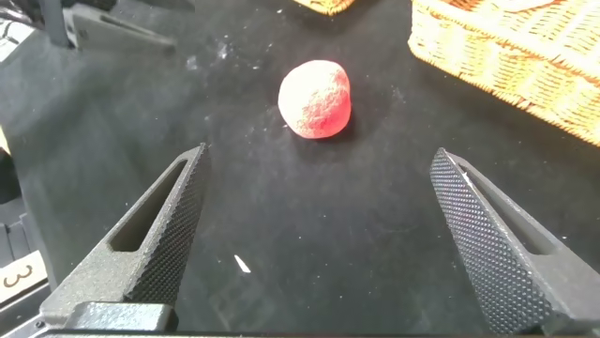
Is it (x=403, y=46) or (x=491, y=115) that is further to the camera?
(x=403, y=46)

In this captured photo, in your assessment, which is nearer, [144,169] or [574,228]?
[574,228]

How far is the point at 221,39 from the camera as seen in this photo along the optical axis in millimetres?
419

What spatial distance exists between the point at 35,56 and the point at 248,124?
52.4 cm

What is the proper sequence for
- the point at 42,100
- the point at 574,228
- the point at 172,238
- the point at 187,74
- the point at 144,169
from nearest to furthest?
the point at 172,238 → the point at 574,228 → the point at 144,169 → the point at 187,74 → the point at 42,100

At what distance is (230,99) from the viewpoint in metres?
0.373

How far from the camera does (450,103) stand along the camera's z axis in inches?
11.03

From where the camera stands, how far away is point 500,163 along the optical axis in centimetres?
24.7

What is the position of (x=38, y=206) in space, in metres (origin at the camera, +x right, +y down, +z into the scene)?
(-0.357, 0.046, 0.414)

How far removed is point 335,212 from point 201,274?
14.5cm

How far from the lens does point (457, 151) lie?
0.859 feet

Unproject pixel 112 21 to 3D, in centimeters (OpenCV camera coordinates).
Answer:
(-14.6, -11.9, 23.8)

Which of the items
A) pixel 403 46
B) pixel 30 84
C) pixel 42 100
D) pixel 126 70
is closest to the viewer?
pixel 403 46

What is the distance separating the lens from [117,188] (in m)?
0.378

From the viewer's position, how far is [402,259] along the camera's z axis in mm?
244

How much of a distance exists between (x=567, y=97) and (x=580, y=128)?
0.031 meters

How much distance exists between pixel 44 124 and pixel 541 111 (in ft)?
2.117

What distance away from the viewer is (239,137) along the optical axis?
34.6 centimetres

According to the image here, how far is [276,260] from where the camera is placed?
28.0cm

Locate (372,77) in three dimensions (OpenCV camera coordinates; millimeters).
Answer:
(78, -99, 318)

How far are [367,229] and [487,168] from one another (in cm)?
11.0

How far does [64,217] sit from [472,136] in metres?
0.481

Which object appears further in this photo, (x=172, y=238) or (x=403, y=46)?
(x=403, y=46)
